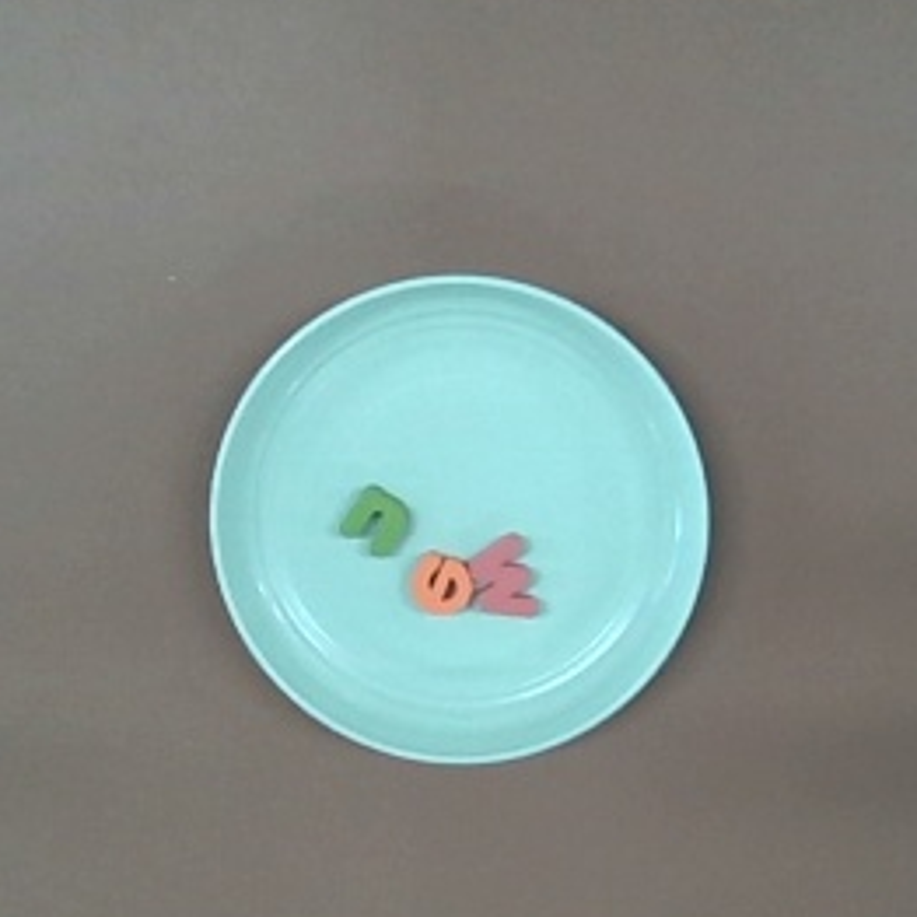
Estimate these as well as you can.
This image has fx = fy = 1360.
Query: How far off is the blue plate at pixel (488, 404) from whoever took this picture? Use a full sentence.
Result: The blue plate at pixel (488, 404) sits 549 millimeters from the camera.
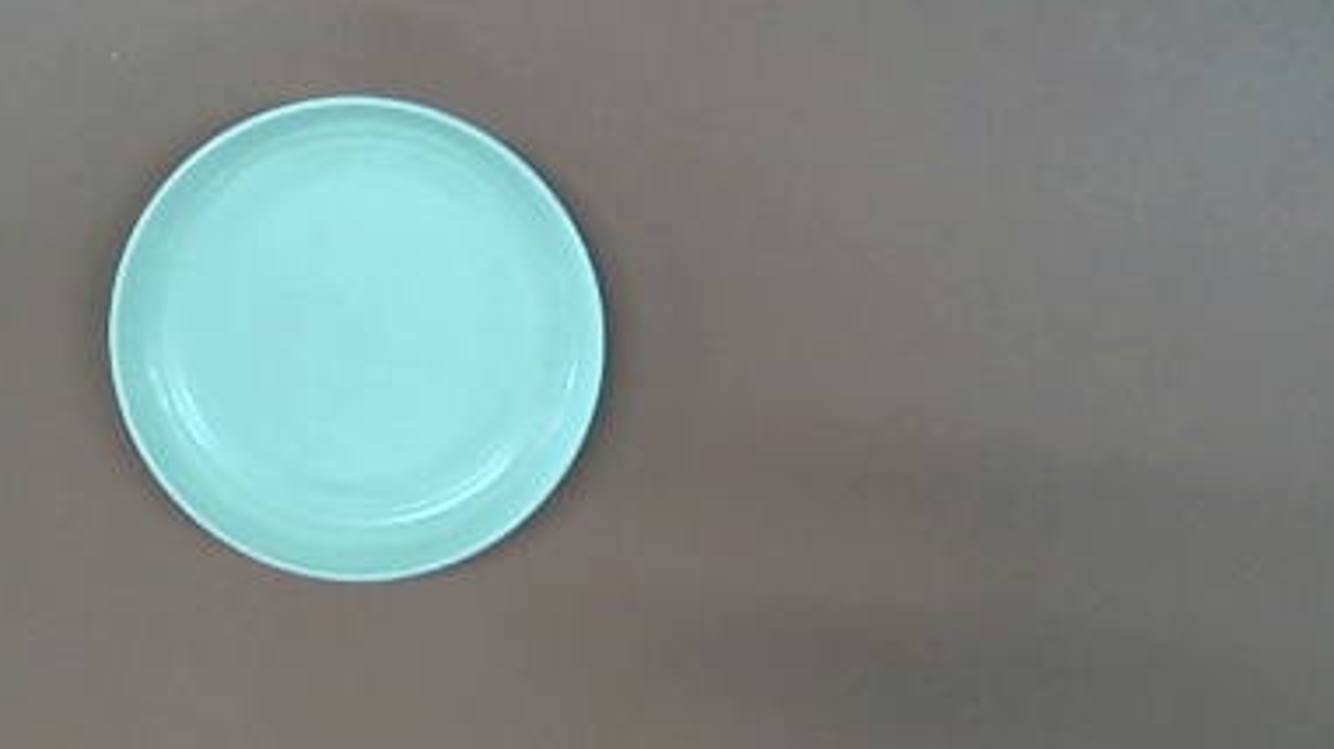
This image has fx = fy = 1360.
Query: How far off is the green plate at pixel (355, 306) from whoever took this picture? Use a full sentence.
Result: The green plate at pixel (355, 306) sits 564 millimeters from the camera.
